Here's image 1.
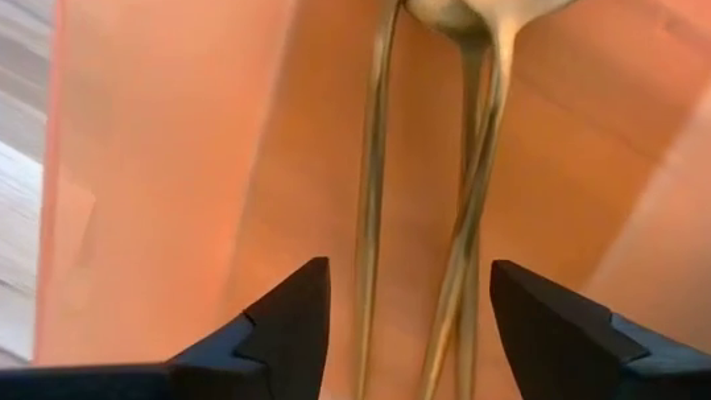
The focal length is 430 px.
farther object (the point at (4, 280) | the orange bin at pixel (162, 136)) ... The point at (4, 280).
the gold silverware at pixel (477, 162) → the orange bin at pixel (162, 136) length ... 10 cm.
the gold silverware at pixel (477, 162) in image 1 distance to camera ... 12 cm.
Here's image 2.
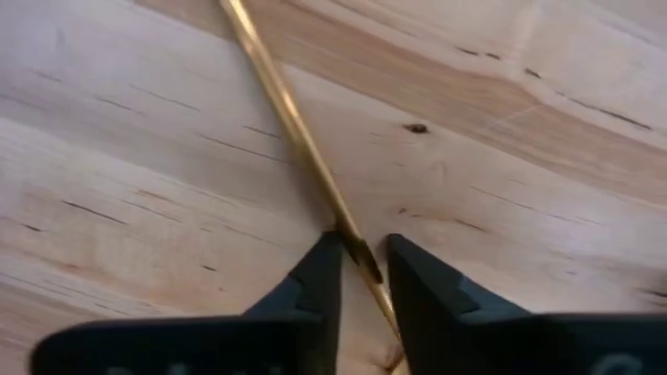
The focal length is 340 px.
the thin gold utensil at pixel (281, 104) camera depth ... 8 cm.
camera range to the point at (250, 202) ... 9 cm.
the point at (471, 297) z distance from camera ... 6 cm.
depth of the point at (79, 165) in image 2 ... 9 cm.
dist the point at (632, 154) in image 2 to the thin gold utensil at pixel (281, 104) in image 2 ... 10 cm.
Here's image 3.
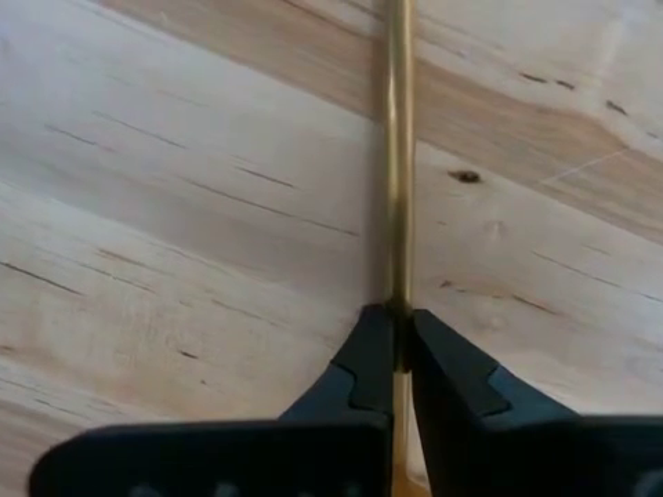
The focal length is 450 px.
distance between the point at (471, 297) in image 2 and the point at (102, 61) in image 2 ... 10 cm.
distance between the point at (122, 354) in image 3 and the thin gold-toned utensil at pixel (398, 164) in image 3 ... 7 cm.
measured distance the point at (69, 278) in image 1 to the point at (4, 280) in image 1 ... 3 cm.
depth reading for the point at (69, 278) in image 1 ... 16 cm.
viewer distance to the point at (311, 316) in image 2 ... 6 cm.
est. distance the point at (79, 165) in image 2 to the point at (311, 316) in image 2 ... 8 cm.
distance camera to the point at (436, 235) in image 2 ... 10 cm.
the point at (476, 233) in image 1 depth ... 13 cm.
